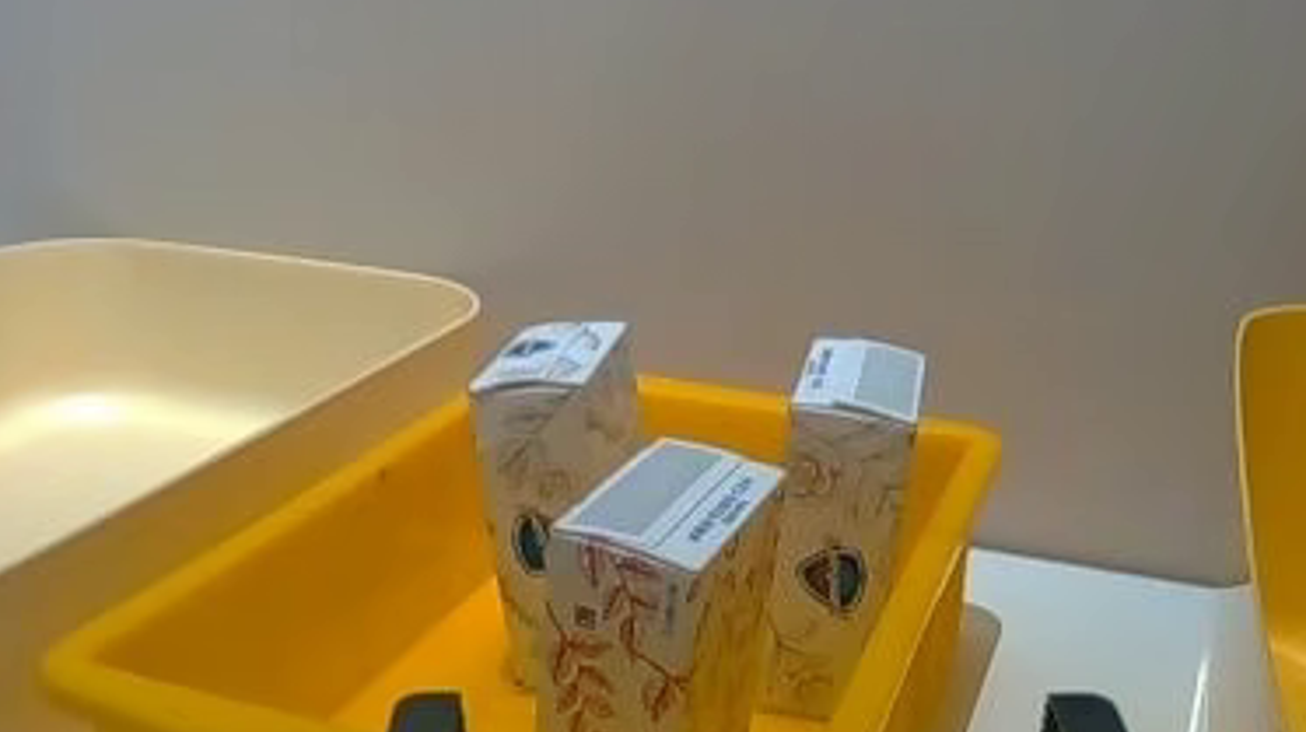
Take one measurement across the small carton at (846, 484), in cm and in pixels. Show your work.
Real size: about 11.1 cm
Edge pixels: (821, 717), (863, 341)
Size in the image = sqrt((863 - 821)^2 + (717 - 341)^2) = 378 px
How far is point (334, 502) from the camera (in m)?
0.389
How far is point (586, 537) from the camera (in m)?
0.290
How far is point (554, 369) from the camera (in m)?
0.383
